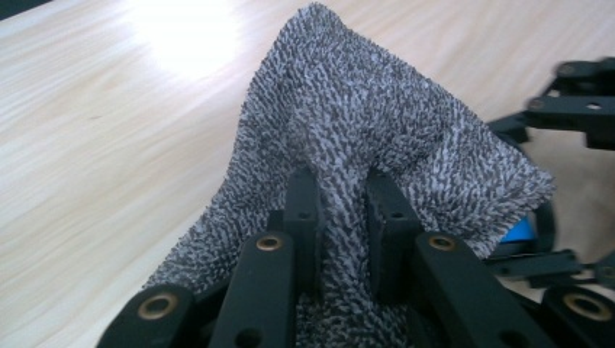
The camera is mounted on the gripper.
1. Is the spot at (x=530, y=68) nearer than 7 in to the camera or not? (yes/no)
No.
2. How long would a straight line from the grey terry cloth near (x=377, y=123) to the spot at (x=258, y=171) be in inches?
About 1.5 in.
3. What distance separates the grey terry cloth near (x=377, y=123) from the camera in inches?
About 3.5 in.
4. Judging from the image, how far is the spot at (x=530, y=68) from the spot at (x=108, y=125) in inches?
About 12.1 in.
5. If you measured from the camera, would the spot at (x=511, y=70) or the spot at (x=108, y=125) be closer?
The spot at (x=108, y=125).
6. i need the depth for the spot at (x=363, y=155)
Give it in inches.
About 3.4 in.
7. Is the camera more than 2.7 in away from the spot at (x=238, y=202)? (yes/no)
Yes.
8. Say the depth of the spot at (x=61, y=274). Give it in inches.
About 6.3 in.
